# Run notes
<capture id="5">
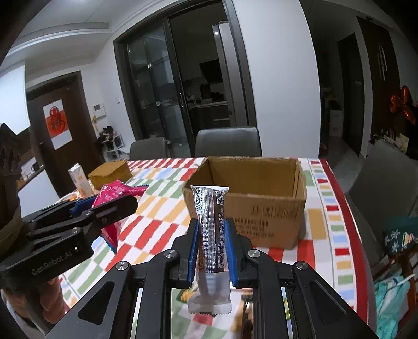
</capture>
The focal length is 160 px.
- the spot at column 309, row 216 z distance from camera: 0.36 metres.
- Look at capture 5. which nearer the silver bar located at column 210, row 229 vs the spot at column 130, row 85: The silver bar located at column 210, row 229.
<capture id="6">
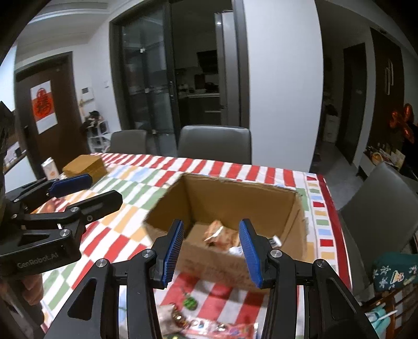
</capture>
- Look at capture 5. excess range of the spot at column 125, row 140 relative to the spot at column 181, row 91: 0.55 metres.
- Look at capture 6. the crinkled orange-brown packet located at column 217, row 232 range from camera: 0.32 metres.
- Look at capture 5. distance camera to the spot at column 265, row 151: 1.44 metres.
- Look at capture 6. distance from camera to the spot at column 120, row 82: 1.46 metres.
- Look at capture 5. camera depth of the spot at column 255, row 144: 0.79 metres.
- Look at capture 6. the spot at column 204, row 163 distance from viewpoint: 0.66 metres.
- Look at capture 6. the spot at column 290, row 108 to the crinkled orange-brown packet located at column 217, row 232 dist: 1.16 metres.
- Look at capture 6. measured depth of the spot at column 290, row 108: 1.06 metres.
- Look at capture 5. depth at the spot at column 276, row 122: 1.26 metres.
